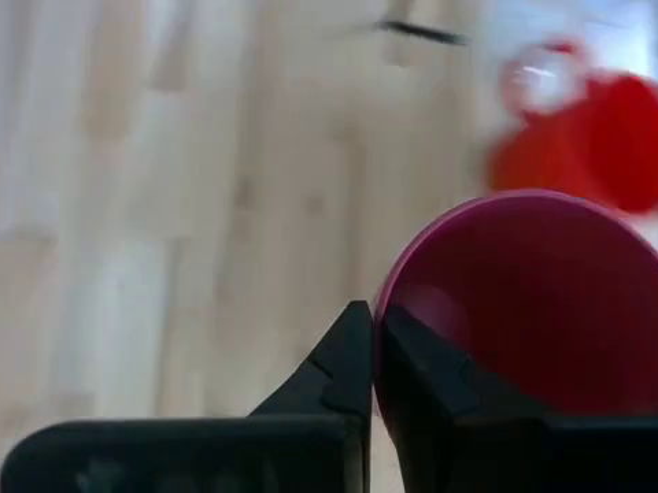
[INFO] lens-to-spot at pixel (416, 84) distance: 480mm
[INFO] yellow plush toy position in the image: yellow plush toy not visible
[INFO] distance from camera to the magenta tumbler at pixel (550, 308): 133mm
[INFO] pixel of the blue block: not in this picture
[INFO] farther from viewpoint the spot at pixel (332, 347) vs the spot at pixel (40, 315): the spot at pixel (40, 315)
[INFO] wooden counter (x, y): (111, 206)
